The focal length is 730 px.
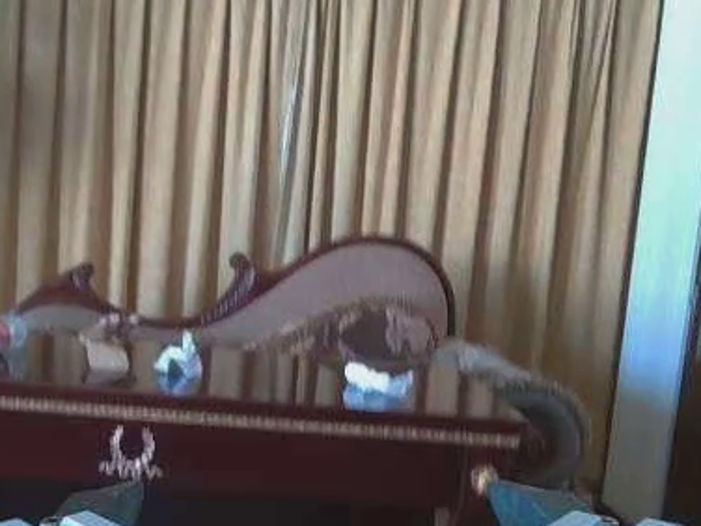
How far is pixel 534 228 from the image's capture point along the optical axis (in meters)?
3.385

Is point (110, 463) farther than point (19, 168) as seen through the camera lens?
No

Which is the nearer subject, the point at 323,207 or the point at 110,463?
the point at 110,463

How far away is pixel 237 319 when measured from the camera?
2.668 m

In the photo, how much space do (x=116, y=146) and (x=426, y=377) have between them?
7.316 ft

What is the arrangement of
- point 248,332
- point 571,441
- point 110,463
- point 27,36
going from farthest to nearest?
point 27,36, point 248,332, point 571,441, point 110,463

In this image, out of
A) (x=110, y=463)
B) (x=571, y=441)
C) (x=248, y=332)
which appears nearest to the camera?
(x=110, y=463)

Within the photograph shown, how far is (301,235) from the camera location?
10.633 feet

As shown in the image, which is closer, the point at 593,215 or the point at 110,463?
the point at 110,463

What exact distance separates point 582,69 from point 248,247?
1.664 meters

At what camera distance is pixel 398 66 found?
3.293m

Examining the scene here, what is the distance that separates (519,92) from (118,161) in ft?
5.835

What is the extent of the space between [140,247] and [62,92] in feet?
2.435

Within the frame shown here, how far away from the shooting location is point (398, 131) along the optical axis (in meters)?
3.295

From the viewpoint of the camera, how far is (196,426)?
1075mm

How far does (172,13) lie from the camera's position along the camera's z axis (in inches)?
123.85

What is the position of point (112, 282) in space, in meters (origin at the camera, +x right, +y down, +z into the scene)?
(-1.050, 0.086, 3.150)

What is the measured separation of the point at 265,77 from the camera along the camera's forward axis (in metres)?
3.194

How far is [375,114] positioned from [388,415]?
2.368 meters

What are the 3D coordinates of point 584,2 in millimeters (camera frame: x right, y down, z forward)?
(1010, -1128, 3384)

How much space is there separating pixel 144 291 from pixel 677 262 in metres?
2.111

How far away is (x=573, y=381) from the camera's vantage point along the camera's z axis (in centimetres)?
340.6

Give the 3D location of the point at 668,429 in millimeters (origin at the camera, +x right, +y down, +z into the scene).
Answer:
(1082, 575, 2552)
